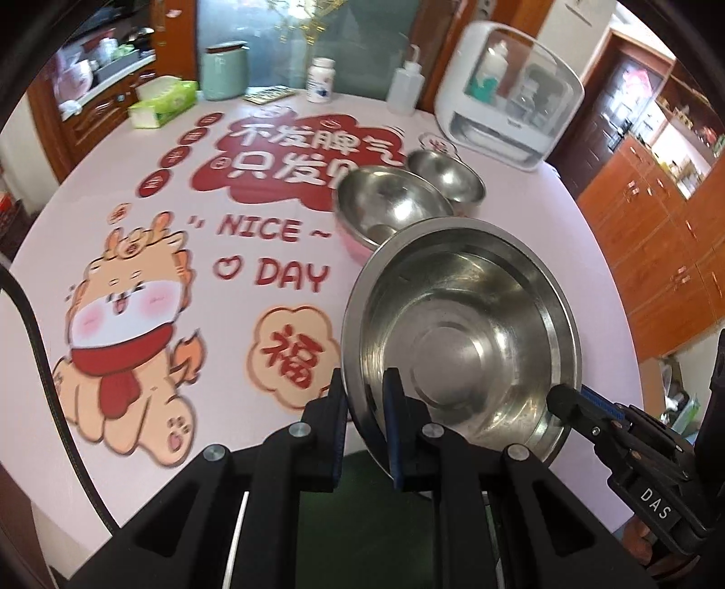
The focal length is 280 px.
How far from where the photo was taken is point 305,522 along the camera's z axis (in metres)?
0.164

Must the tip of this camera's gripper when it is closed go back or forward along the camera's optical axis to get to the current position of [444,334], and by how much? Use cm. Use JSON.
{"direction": "forward", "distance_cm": 3.9}

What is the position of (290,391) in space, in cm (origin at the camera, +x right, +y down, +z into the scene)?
(-5.7, 6.8, 21.4)

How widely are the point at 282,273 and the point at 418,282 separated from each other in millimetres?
151

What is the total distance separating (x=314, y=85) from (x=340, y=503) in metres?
0.650

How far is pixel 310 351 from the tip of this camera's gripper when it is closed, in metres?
0.111

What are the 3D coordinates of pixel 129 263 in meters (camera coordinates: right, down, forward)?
(-0.258, -0.049, 0.229)

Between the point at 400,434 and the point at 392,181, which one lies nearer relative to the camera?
the point at 400,434

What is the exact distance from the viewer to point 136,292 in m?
0.218

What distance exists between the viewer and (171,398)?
0.186m

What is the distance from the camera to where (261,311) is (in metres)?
0.240

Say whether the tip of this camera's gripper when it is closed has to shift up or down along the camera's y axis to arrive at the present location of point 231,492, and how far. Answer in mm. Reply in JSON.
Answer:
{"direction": "down", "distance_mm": 18}

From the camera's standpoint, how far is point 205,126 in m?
0.370

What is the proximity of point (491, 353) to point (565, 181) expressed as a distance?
10.470ft

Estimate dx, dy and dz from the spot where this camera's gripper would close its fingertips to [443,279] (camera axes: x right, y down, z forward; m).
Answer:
(0.051, -0.052, 0.034)

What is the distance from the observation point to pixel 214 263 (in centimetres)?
25.2

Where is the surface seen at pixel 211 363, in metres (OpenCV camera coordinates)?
(-0.126, 0.048, 0.209)

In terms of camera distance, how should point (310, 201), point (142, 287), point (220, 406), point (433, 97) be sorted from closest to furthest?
point (220, 406) < point (142, 287) < point (310, 201) < point (433, 97)

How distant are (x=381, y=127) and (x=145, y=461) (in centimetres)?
59.3

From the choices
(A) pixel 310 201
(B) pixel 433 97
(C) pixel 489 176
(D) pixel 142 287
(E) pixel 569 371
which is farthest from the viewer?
(B) pixel 433 97

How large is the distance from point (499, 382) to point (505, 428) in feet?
0.107

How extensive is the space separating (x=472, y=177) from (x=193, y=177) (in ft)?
1.247

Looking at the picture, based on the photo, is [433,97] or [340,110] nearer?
[340,110]

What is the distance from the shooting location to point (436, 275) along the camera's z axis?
16.2 cm

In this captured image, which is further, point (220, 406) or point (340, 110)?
point (340, 110)

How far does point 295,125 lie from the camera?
1.311ft

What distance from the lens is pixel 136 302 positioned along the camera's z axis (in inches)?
8.42
